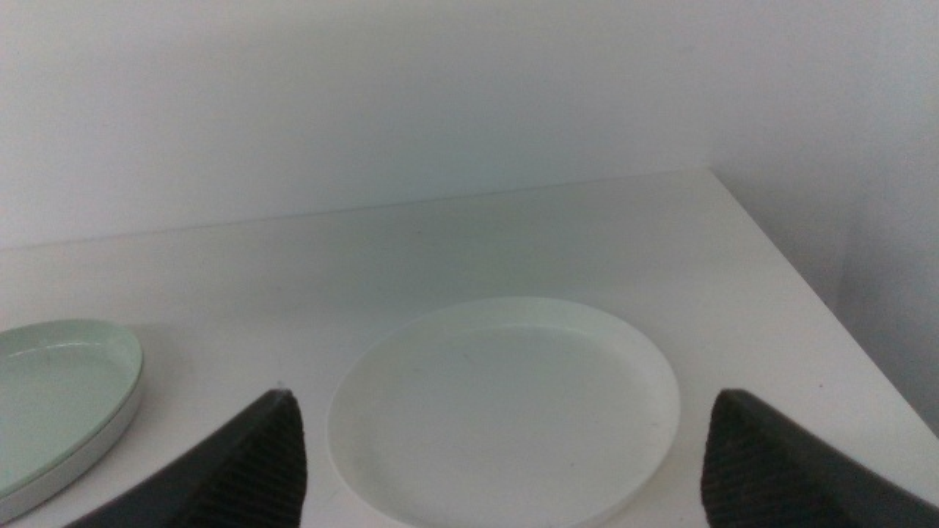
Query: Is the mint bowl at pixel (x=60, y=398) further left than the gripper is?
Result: yes
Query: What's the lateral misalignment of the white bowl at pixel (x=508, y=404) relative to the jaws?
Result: That's 1.4 cm to the right.
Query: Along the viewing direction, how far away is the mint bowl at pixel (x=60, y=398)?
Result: 42.8 cm or so.
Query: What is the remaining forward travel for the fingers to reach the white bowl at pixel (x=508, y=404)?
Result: Around 22.0 cm forward.
